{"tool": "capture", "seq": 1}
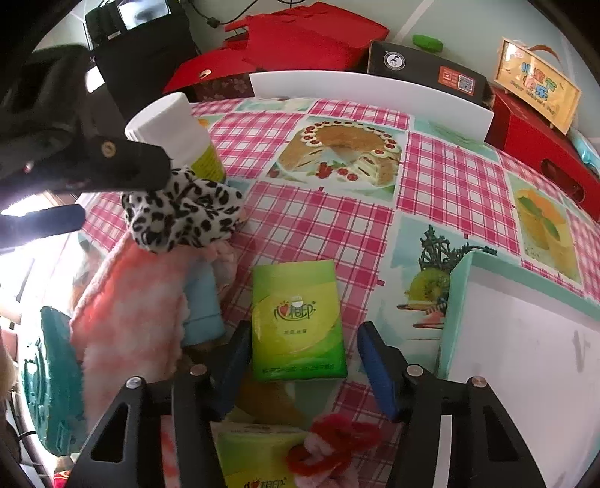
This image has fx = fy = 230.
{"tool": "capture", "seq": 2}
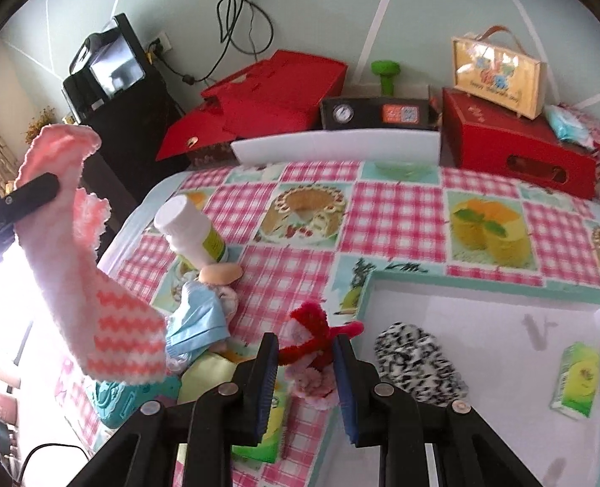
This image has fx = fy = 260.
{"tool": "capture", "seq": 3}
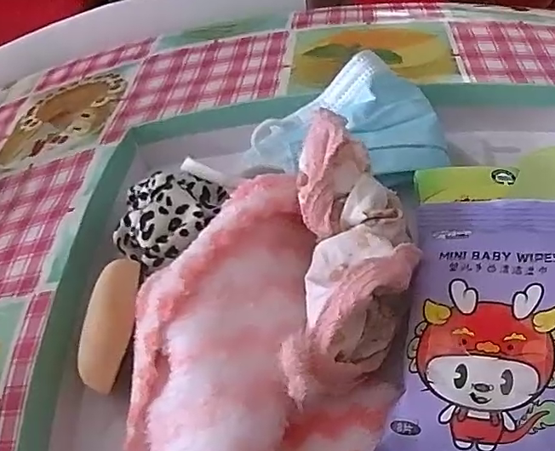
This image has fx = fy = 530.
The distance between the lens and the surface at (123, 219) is 22.2cm.
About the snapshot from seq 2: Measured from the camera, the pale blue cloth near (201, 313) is 23.9cm away.
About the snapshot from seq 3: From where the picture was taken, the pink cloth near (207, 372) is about 14.6cm away.
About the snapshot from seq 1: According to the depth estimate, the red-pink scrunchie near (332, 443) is 7.3cm from the camera.
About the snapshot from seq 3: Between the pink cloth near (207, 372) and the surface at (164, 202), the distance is 8.7cm.
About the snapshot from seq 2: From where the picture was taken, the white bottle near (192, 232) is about 27.2cm away.
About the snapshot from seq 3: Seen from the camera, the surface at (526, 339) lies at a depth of 13.6cm.
